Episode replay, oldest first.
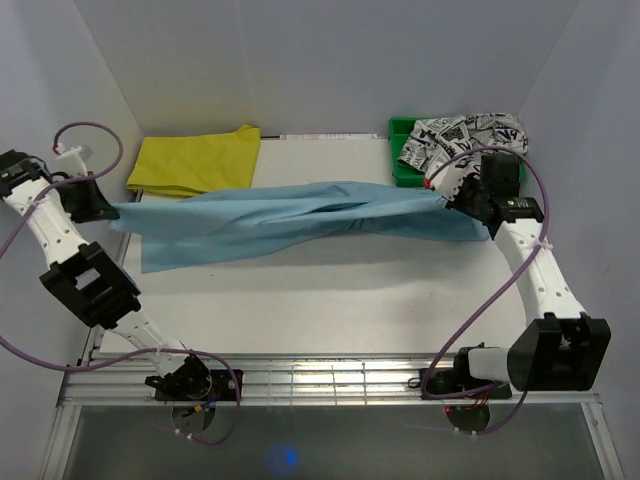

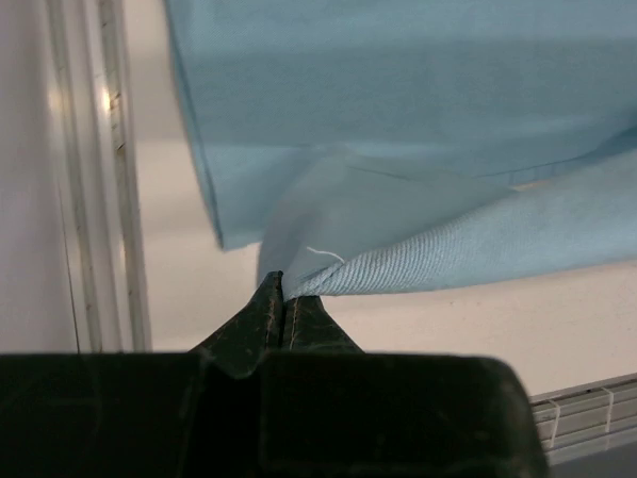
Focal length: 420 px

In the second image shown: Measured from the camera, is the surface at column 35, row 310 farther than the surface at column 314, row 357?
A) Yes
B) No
A)
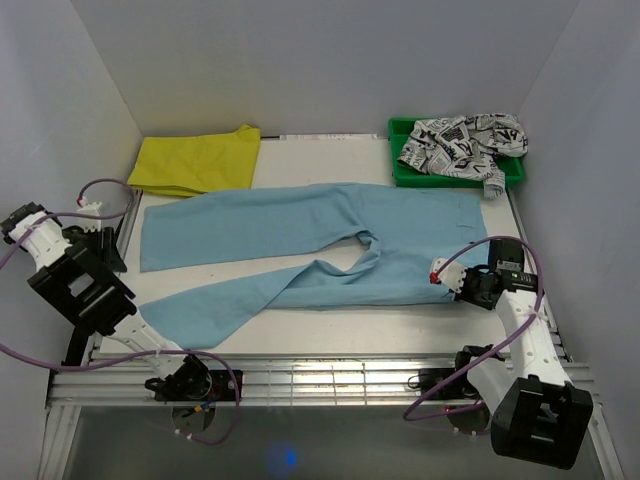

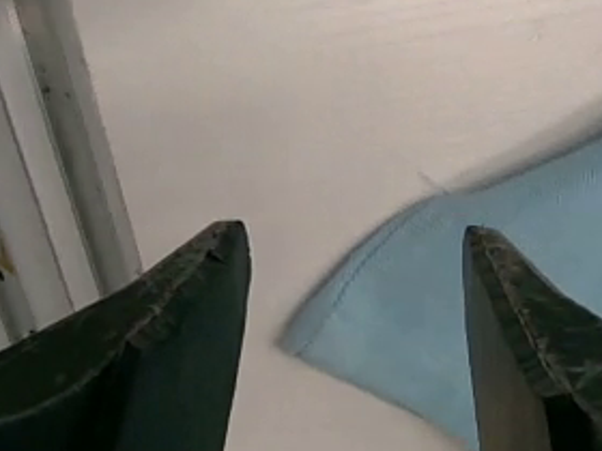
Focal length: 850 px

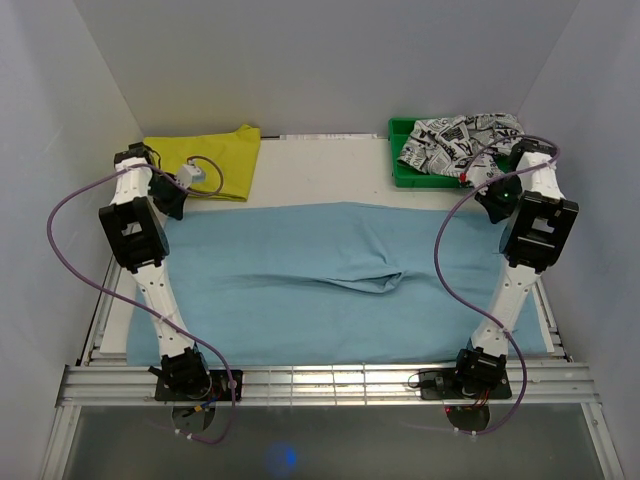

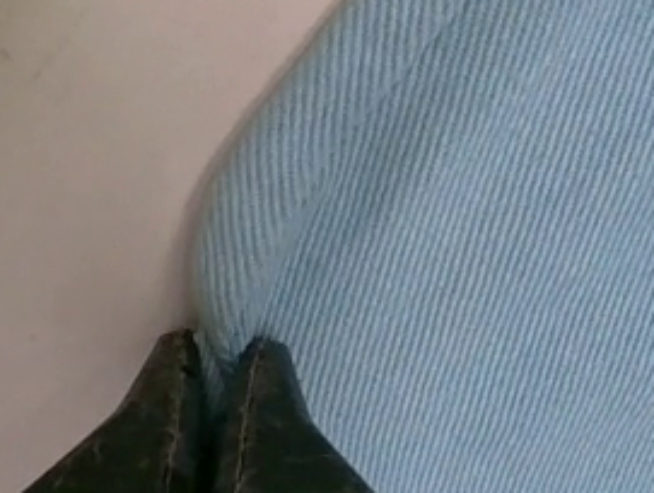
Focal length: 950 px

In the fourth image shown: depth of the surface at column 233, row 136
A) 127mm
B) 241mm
B)
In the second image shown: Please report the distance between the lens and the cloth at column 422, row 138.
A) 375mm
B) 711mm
A)
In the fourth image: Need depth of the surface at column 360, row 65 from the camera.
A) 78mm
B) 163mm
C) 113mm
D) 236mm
D)
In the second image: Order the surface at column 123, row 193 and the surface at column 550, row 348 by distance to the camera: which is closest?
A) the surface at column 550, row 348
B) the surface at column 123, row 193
B)
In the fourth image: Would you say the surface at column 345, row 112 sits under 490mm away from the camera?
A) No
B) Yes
B)
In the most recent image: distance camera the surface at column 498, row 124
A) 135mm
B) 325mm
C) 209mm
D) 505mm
A)
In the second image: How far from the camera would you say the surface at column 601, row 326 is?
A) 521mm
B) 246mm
A)
